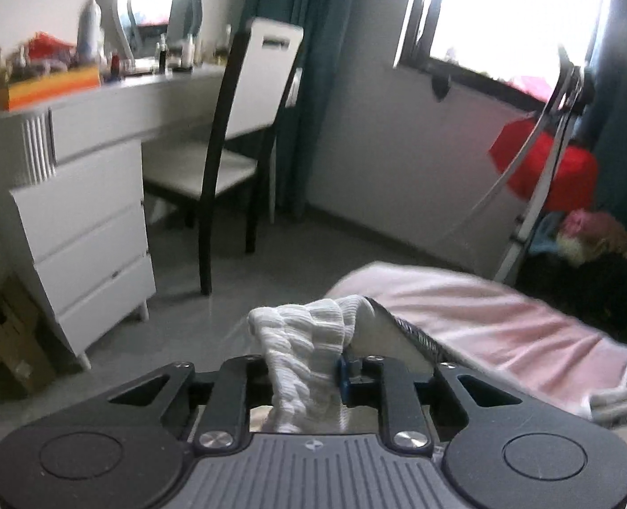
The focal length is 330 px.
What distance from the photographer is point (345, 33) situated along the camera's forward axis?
1.273m

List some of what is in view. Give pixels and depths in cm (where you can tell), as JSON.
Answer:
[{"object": "chair", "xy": [240, 131]}, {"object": "red bag", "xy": [576, 174], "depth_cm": 81.1}, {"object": "white dresser", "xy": [79, 238], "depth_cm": 70.6}, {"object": "pink bed", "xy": [511, 318], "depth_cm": 32.3}, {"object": "window", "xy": [511, 10]}, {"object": "ribbed white hem", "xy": [307, 344]}]

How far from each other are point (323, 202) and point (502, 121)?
38.92 inches

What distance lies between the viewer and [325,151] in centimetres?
159.3

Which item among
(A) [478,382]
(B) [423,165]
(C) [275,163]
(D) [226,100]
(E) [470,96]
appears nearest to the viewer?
(A) [478,382]

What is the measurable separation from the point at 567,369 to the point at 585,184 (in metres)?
0.911

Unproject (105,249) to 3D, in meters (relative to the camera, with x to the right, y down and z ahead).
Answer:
(-0.590, -0.017, 0.803)

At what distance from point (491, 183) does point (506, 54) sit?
2.029 feet

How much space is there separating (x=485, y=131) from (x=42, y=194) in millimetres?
1544

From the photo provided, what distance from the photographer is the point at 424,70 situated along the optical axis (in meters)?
1.214

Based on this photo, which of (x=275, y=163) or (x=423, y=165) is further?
(x=275, y=163)

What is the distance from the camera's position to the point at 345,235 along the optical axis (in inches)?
65.72

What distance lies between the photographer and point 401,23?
115.5 centimetres

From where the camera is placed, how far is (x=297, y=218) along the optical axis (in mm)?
1712

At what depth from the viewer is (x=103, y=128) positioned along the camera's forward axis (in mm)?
638

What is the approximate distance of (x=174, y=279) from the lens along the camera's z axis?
1.215 m

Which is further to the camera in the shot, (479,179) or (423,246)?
(423,246)

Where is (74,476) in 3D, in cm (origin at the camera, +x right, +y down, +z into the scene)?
(-4.6, 4.3, 4.0)
